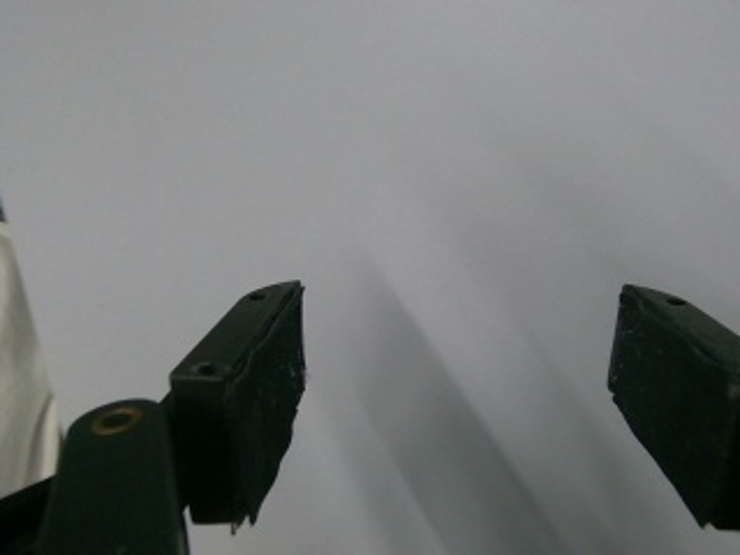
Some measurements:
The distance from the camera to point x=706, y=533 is 0.090 m.
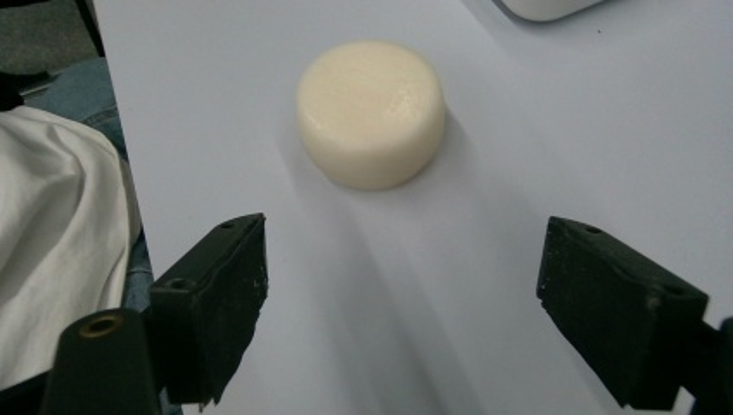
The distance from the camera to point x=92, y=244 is 0.258 m.
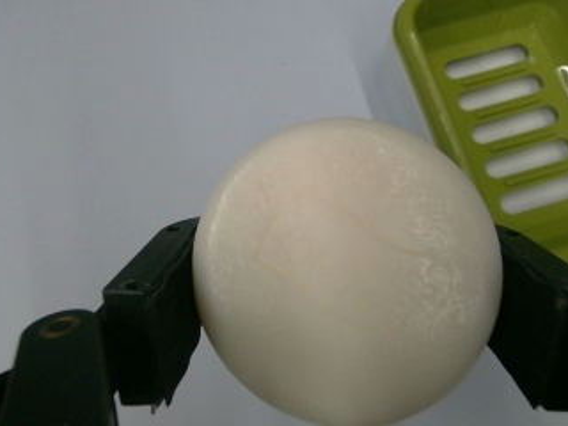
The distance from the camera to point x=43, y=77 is 0.210 m.
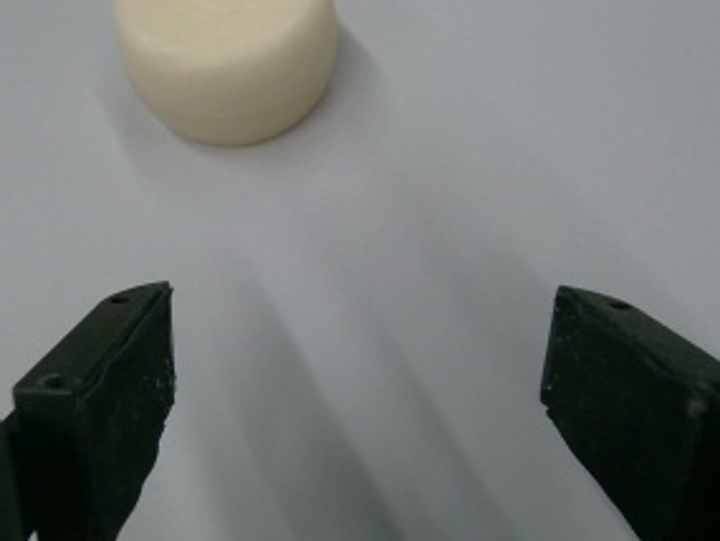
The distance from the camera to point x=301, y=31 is 0.149 m.
